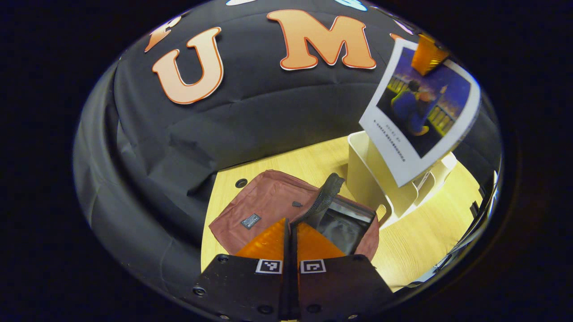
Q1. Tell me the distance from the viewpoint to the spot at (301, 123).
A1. The spot at (301, 123) sits about 54.3 centimetres away.

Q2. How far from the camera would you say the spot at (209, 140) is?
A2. Depth: 50.5 centimetres.

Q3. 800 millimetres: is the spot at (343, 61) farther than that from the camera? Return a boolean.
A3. False

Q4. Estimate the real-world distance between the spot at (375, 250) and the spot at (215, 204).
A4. 55.5 centimetres

